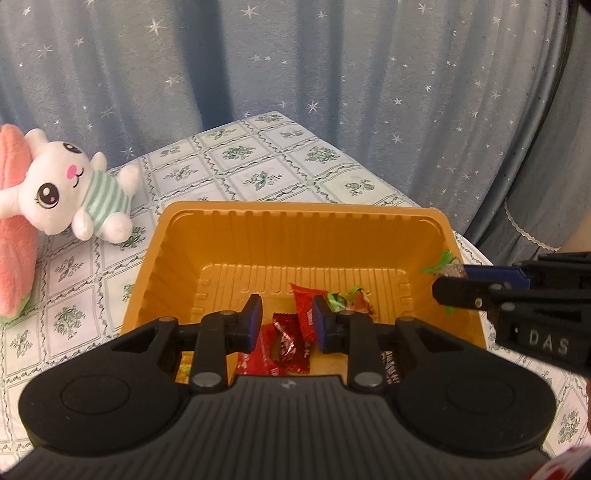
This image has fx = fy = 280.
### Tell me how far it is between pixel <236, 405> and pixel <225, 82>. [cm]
57.9 cm.

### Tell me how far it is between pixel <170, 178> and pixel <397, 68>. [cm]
56.0 cm.

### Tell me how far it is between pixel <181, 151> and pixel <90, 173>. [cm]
19.7 cm.

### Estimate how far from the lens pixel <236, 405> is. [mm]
52 mm.

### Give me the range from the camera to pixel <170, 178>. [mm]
384 mm.

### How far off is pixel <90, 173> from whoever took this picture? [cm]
26.3 cm.

